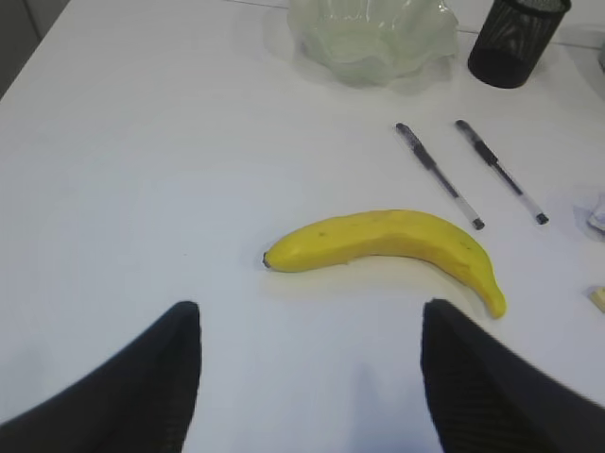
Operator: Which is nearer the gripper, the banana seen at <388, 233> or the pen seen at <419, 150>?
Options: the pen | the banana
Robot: the banana
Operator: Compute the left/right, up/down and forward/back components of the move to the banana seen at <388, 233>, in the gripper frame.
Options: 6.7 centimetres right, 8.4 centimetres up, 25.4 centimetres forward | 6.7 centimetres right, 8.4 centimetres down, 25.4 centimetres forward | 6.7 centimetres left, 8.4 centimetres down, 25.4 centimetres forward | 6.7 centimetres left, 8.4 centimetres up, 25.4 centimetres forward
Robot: 6.7 centimetres right, 8.4 centimetres down, 25.4 centimetres forward
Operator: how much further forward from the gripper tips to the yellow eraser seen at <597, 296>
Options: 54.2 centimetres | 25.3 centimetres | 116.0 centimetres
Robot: 25.3 centimetres
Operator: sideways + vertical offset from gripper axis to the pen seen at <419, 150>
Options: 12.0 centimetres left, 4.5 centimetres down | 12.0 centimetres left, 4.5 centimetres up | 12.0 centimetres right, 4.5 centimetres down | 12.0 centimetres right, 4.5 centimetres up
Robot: 12.0 centimetres right, 4.5 centimetres down
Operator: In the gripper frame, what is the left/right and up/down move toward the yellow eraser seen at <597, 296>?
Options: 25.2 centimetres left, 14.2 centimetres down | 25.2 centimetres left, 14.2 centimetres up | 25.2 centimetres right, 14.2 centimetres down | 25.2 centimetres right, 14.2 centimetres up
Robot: 25.2 centimetres right, 14.2 centimetres down
